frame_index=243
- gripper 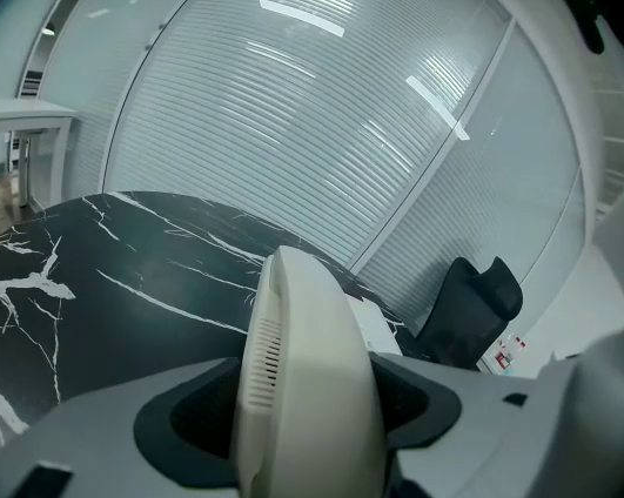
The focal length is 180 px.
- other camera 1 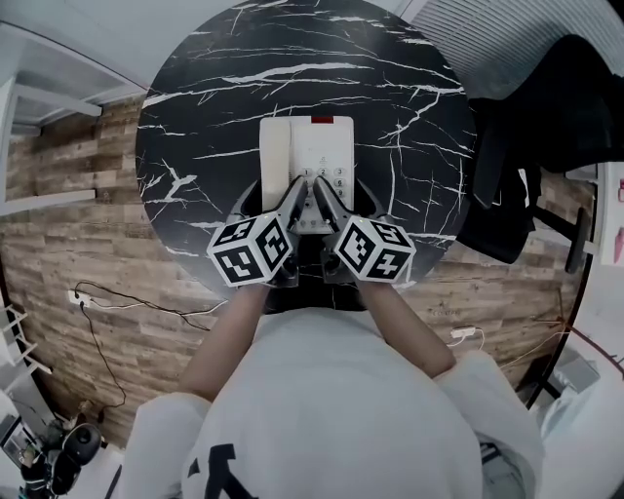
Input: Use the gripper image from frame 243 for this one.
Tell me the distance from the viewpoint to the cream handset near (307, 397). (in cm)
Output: 6.2 centimetres
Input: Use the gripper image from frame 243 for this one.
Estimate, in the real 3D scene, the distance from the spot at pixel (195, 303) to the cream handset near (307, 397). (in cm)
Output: 15.1 centimetres
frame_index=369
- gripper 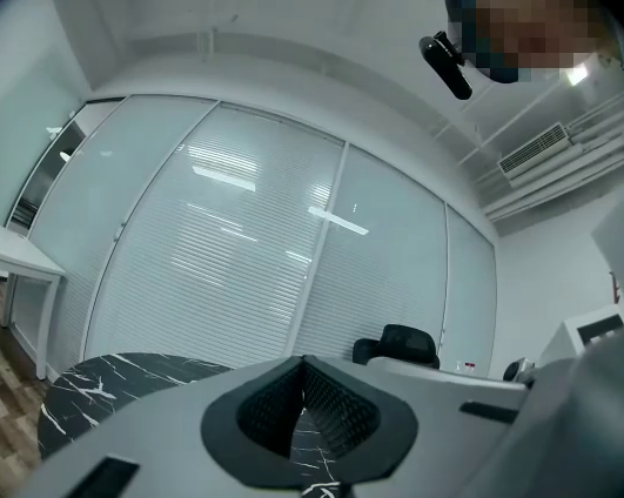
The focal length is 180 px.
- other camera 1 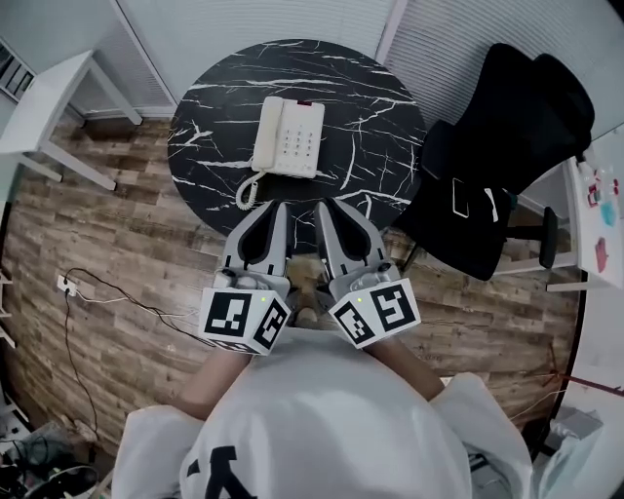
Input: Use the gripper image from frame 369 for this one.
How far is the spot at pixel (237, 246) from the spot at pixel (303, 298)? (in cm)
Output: 43.9 centimetres
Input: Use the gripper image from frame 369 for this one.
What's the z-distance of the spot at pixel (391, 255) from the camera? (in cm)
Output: 112.1 centimetres
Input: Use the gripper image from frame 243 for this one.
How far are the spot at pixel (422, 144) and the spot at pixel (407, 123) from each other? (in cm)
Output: 8.7 centimetres
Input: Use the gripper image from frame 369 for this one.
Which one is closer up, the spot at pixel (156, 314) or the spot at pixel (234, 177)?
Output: the spot at pixel (156, 314)
